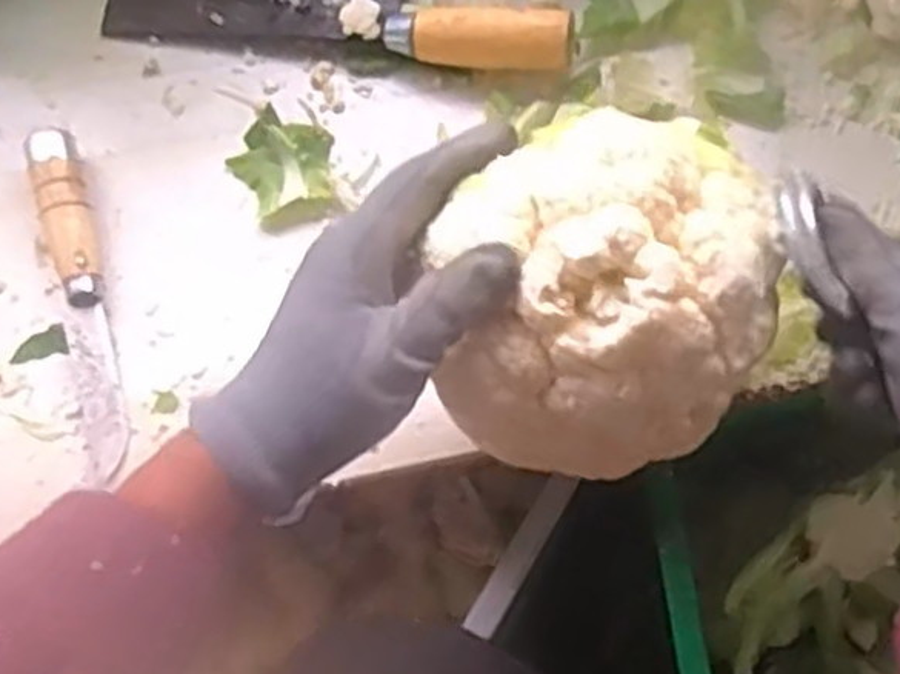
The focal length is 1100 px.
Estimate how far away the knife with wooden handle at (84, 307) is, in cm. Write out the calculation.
Opposite edges: (50, 128), (114, 479)
True size ≈ 17.9 cm
Size in pixels = √((114 − 50)² + (479 − 128)²) = 357 px
Depth = focal length × true size ÷ size in pixels = 1100 × 17.9 ÷ 357 = 55.2 cm
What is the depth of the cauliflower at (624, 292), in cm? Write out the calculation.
Opposite edges: (602, 106), (602, 480)
True size ≈ 14.6 cm
Size in pixels = 480 − 106 = 374 px
Depth = focal length × true size ÷ size in pixels = 1100 × 14.6 ÷ 374 = 42.9 cm
